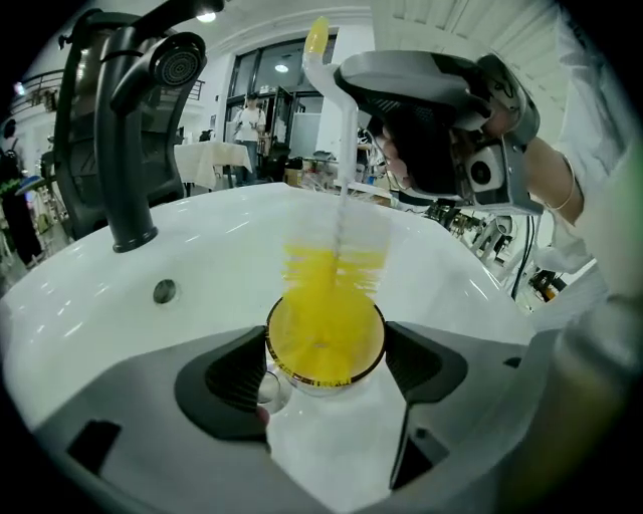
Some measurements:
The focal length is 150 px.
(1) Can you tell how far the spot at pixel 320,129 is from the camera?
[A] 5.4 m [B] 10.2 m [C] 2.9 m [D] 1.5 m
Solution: [C]
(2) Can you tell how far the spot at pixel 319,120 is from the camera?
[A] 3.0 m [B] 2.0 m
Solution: [A]
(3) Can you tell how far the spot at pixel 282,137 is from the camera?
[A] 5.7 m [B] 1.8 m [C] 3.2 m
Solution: [C]
